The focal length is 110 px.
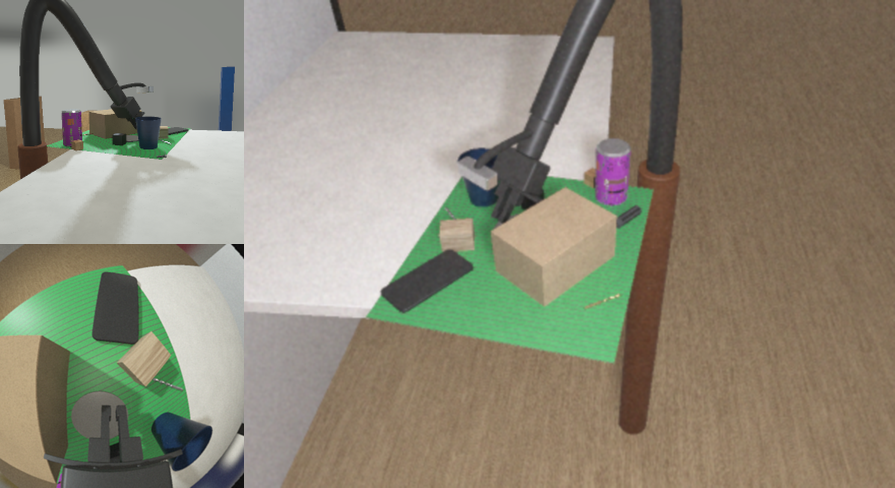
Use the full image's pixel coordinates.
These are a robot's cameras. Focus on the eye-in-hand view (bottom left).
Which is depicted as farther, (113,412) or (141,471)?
(113,412)

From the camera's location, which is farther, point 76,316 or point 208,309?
point 208,309

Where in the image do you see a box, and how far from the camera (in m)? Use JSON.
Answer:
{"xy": [23, 400], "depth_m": 0.055}

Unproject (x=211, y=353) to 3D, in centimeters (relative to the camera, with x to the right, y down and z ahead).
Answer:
(25.1, -3.4, 22.7)

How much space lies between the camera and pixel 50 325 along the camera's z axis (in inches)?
5.56

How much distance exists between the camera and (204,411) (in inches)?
8.82

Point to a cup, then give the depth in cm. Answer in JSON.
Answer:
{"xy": [178, 436], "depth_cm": 10.8}

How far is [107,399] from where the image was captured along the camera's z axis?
0.16 meters

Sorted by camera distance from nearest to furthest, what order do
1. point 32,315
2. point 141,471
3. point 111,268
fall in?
point 141,471
point 32,315
point 111,268

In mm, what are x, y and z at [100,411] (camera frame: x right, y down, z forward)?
(-33, 72, 156)

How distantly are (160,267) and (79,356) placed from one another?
1.046ft

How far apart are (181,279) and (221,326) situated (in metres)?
0.22

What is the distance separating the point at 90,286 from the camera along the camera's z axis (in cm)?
15.6

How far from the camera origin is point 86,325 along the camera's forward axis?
15.5 cm

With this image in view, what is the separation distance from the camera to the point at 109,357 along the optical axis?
16.4cm

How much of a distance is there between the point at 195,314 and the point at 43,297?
351mm

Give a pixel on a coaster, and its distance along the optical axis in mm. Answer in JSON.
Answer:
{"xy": [91, 413], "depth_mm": 153}

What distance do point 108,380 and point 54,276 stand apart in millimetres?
1792

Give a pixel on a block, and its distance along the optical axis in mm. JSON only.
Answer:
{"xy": [144, 359], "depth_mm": 134}

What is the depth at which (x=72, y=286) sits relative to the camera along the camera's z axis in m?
0.15

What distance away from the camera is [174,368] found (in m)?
0.19

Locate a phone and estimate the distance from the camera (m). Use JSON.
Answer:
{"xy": [117, 309], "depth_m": 0.159}
